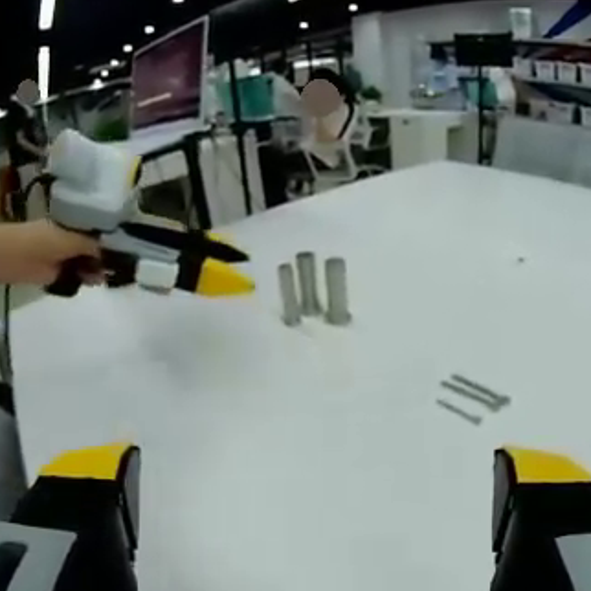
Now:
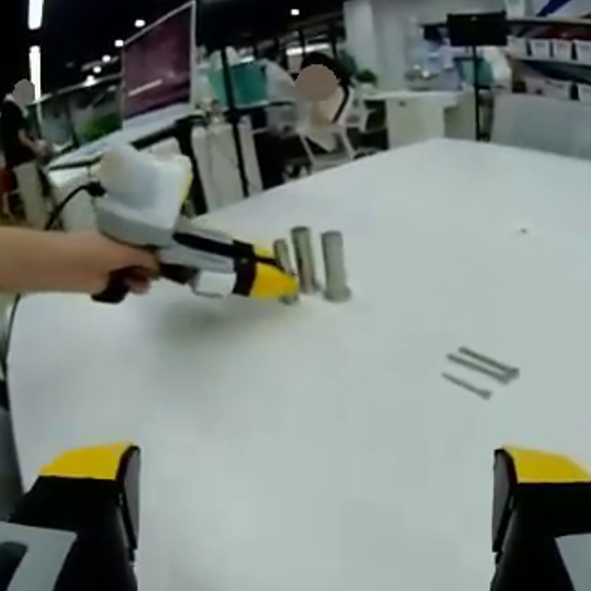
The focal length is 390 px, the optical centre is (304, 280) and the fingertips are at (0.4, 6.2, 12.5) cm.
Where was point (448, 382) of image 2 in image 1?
[441, 408]
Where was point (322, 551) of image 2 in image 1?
[318, 562]
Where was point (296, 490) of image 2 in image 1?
[294, 504]
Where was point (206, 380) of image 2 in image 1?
[207, 393]
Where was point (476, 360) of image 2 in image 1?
[468, 387]
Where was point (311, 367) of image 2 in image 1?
[310, 388]
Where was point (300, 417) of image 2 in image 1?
[298, 435]
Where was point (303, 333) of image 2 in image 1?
[304, 354]
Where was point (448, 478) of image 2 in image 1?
[440, 498]
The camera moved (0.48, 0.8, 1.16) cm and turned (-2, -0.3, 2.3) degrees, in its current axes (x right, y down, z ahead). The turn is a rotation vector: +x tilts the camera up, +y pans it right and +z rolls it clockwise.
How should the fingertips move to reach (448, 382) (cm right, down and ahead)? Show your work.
Same point in image 1: (441, 408)
Lens distortion: too large to triangulate
Estimated depth ~ 25.3 cm
Right of the camera ~ 10.1 cm
Down from the camera ~ 7.1 cm
From the fingertips = (right, down, depth) - fingertips = (10.1, 7.1, 25.3) - (0.4, 6.2, 12.5) = (9.7, 0.9, 12.8) cm
Between the fingers? no
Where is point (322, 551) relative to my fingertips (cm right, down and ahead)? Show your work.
Same point in image 1: (318, 562)
Lens distortion: too large to triangulate
Estimated depth ~ 16.1 cm
Right of the camera ~ 0.9 cm
Down from the camera ~ 13.6 cm
From the fingertips = (right, down, depth) - fingertips = (0.9, 13.6, 16.1) - (0.4, 6.2, 12.5) = (0.5, 7.4, 3.6) cm
Between the fingers? no
